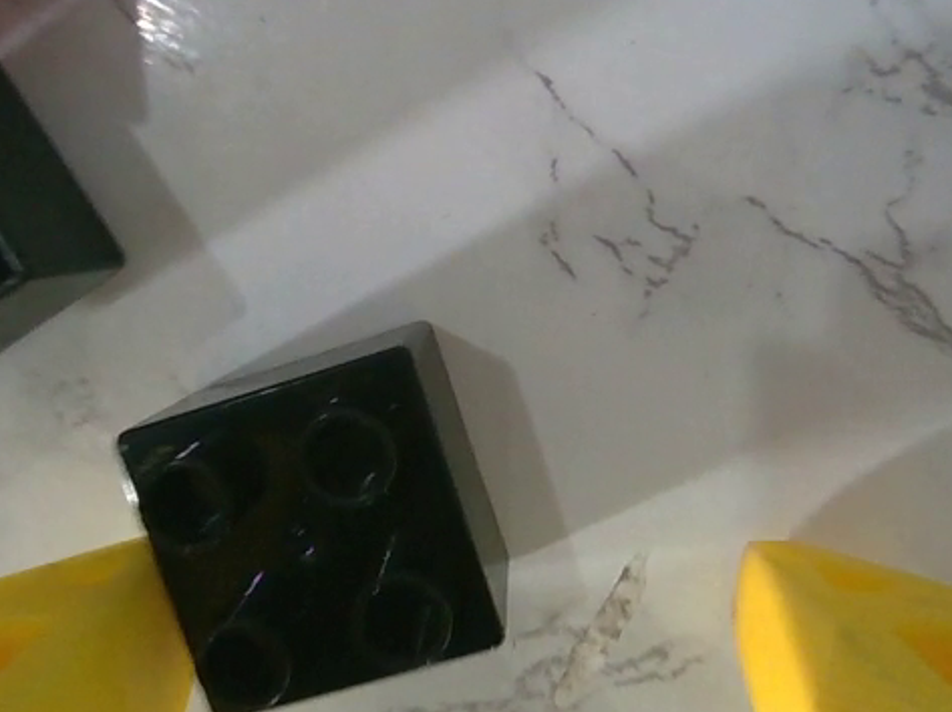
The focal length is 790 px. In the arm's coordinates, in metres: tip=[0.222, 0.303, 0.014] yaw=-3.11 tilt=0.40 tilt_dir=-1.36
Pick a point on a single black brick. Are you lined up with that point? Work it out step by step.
Single black brick: pixel (316, 519)
Spot straight below the gripper: (471, 579)
Gap right in the image ≈ -0.014 m
Gap up in the image ≈ 0.013 m
Image right, in the arm's axes = (cos(yaw), sin(yaw)) = (cos(-3.11), sin(-3.11)) = (-1.000, -0.032)
Image up, in the arm's axes = (-sin(yaw), cos(yaw)) = (0.032, -1.000)
Move = gap right * image right + gap up * image up = -0.014 * (-1.000, -0.032) + 0.013 * (0.032, -1.000) = (0.014, -0.013) m
Goal = tip + move = (0.222, 0.303) + (0.014, -0.013) = (0.236, 0.290) m
Length of the move = sqrt(0.014^2 + (-0.013)^2) = 0.019 m
Lined up (within 0.02 m)? 0.019 < 0.02, so yes
